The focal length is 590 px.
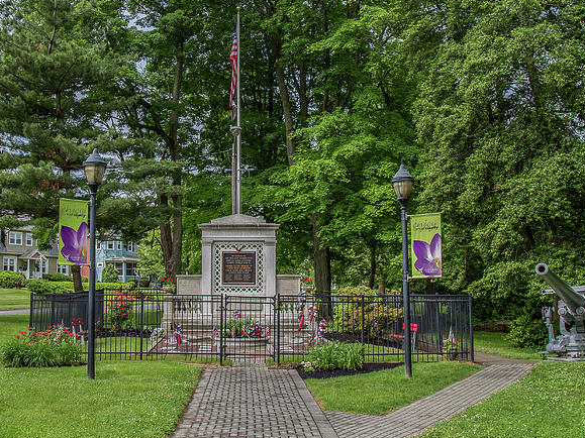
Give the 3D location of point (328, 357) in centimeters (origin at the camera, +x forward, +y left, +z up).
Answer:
(1297, -78, -303)

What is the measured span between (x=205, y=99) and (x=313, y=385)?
73.3 ft

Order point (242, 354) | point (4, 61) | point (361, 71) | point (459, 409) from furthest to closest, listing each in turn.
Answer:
point (361, 71) → point (4, 61) → point (242, 354) → point (459, 409)

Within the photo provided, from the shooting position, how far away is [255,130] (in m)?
29.7

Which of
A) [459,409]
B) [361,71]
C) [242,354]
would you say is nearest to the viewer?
[459,409]

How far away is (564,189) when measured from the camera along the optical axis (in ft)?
53.6

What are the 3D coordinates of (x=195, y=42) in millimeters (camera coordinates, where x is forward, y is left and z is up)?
(27629, 4664, 8473)

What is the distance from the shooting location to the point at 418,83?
75.7 ft

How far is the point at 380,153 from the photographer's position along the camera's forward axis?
77.8 ft

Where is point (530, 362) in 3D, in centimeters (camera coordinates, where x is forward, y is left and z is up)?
(1469, -570, -345)

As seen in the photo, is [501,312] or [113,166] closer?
[113,166]

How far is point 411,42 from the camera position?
20996mm

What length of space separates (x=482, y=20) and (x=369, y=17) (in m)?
5.17

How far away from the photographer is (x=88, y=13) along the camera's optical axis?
23267mm

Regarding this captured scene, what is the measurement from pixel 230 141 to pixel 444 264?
14.4 metres

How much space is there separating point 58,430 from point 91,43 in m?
21.0

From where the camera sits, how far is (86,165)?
1121 cm

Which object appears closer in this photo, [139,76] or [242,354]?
[242,354]

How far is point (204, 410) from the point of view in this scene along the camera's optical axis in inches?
347

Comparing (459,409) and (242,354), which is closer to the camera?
(459,409)

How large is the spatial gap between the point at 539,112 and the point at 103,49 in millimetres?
15705

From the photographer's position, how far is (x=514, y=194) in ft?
56.0

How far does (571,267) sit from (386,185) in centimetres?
749
